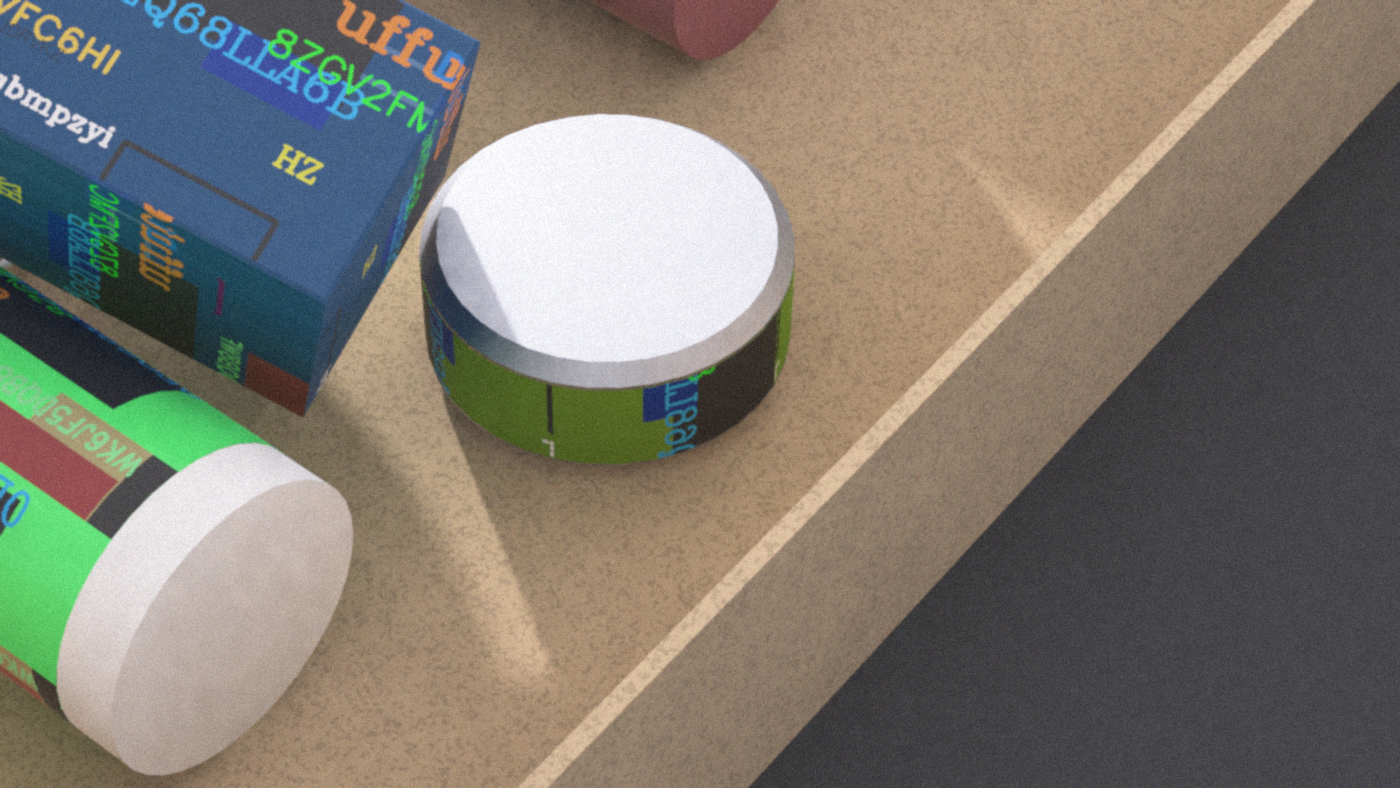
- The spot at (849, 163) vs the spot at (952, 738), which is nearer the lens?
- The spot at (952, 738)
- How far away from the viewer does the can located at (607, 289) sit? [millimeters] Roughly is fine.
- Around 650 mm
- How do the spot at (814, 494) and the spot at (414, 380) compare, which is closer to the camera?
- The spot at (814, 494)
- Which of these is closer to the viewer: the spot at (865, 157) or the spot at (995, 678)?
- The spot at (995, 678)
